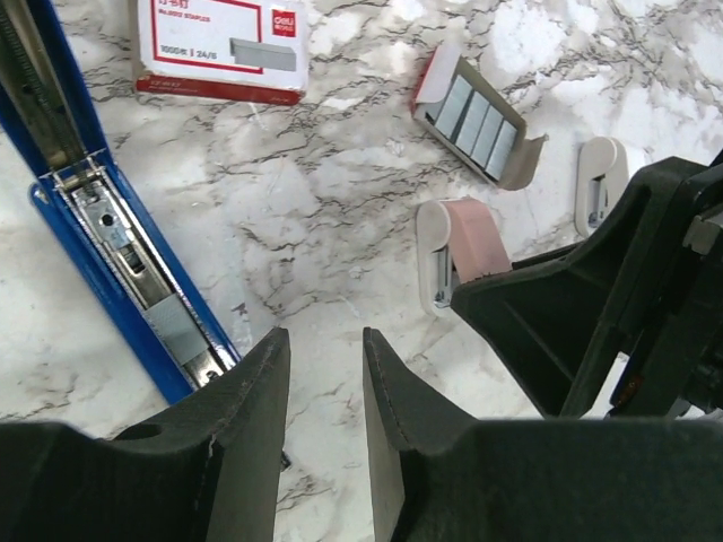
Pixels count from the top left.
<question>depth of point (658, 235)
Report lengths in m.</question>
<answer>0.137</answer>
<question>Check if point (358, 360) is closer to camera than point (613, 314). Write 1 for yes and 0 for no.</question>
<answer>0</answer>
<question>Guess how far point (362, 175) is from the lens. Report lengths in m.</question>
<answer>0.247</answer>
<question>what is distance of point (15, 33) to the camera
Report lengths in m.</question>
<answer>0.110</answer>
